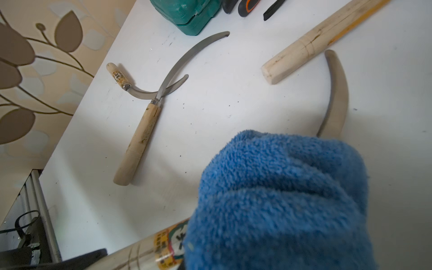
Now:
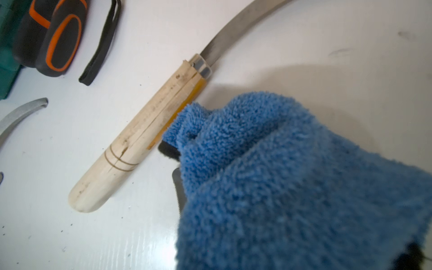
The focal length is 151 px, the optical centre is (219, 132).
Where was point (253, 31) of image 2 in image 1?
out of view
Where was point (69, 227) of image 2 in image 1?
[237, 103]
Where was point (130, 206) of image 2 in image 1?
[297, 88]
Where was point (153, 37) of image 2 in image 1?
out of view
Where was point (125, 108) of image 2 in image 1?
[299, 28]
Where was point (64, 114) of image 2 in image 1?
[241, 38]
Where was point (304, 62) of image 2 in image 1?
out of view
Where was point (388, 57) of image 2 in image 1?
out of view
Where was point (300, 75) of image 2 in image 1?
out of view
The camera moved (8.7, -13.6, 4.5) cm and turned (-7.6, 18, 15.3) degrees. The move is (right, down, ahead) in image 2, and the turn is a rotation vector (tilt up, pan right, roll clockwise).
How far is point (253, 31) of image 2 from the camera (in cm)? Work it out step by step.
Match in image 1: out of view, so can't triangulate
Estimated depth ≈ 11.4 cm
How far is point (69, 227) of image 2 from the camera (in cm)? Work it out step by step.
Match in image 1: (237, 103)
Lens distortion: small, but non-square pixels can throw off triangulation
Estimated depth ≈ 13.7 cm
